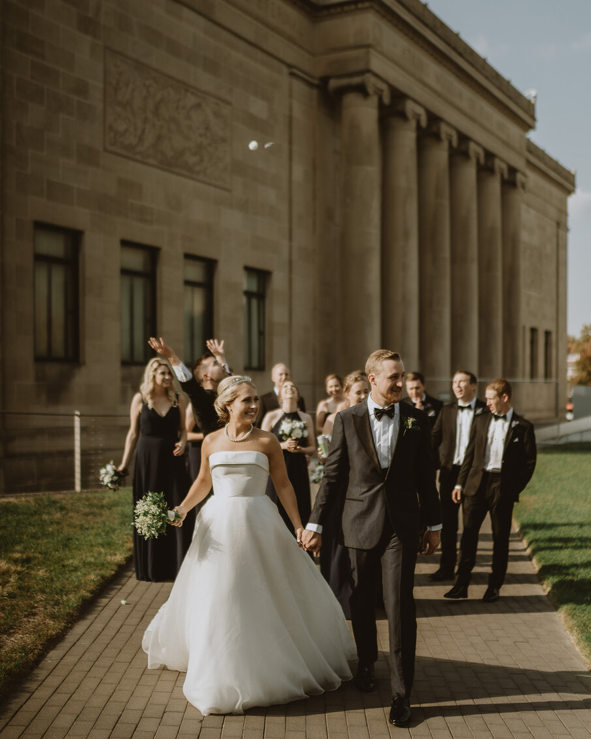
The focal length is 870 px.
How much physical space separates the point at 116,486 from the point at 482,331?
30279 millimetres

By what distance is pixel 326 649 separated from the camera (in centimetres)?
602

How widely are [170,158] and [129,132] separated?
1448 mm

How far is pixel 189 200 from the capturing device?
811 inches

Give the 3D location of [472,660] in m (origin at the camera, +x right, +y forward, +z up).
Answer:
(1.36, 6.67, -2.23)

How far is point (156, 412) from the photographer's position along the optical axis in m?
9.11

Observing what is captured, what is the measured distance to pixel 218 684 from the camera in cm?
537

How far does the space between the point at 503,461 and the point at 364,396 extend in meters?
1.86

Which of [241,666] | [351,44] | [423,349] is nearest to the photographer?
[241,666]

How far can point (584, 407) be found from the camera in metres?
46.6

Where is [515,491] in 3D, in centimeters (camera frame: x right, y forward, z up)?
(220, 867, -122)

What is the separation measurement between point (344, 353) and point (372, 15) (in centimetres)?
1002

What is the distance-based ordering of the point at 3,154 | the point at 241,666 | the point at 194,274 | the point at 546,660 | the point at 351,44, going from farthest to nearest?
the point at 351,44, the point at 194,274, the point at 3,154, the point at 546,660, the point at 241,666

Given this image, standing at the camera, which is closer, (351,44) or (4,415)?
(4,415)

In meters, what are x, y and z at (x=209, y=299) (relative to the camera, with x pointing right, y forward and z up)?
(-2.17, 21.96, 1.77)

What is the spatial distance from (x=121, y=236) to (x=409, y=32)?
14.0 metres

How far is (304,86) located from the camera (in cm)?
2526

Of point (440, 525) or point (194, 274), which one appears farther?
point (194, 274)

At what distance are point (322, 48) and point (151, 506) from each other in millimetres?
22170

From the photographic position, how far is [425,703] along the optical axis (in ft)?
18.7

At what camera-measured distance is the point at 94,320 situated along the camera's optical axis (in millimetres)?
17862

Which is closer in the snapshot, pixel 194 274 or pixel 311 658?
pixel 311 658

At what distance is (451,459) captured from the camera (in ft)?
32.8
